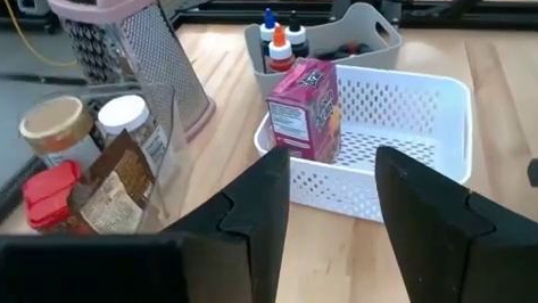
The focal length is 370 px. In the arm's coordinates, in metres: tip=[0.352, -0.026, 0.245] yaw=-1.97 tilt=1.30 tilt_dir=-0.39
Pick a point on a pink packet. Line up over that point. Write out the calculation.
Pink packet: at (304, 97)
Spot straight below the gripper: below the image
Gap right in the image ≈ -0.013 m
Gap up in the image ≈ 0.187 m
Image right, in the arm's axes = (cos(yaw), sin(yaw)) = (cos(-1.97), sin(-1.97)) = (-0.389, -0.921)
Image up, in the arm's axes = (-sin(yaw), cos(yaw)) = (0.921, -0.389)
Move = gap right · image right + gap up · image up = -0.013 · (-0.389, -0.921) + 0.187 · (0.921, -0.389) = (0.177, -0.061) m
New position = tip + move = (0.352, -0.026) + (0.177, -0.061) = (0.529, -0.087) m
Length of the move = √(0.177² + (-0.061)²) = 0.187 m
Lined up before moving (within 0.02 m)? 0.187 ≥ 0.02, so no
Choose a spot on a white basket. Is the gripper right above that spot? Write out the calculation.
White basket: at (405, 108)
Spot straight below the gripper: below the image
Gap right in the image ≈ 0.103 m
Gap up in the image ≈ 0.269 m
Image right, in the arm's axes = (cos(yaw), sin(yaw)) = (cos(-1.97), sin(-1.97)) = (-0.389, -0.921)
Image up, in the arm's axes = (-sin(yaw), cos(yaw)) = (0.921, -0.389)
Move = gap right · image right + gap up · image up = 0.103 · (-0.389, -0.921) + 0.269 · (0.921, -0.389) = (0.208, -0.200) m
New position = tip + move = (0.352, -0.026) + (0.208, -0.200) = (0.560, -0.226) m
Length of the move = √(0.208² + (-0.200)²) = 0.289 m
Lined up (within 0.02 m)? 0.289 ≥ 0.02, so no
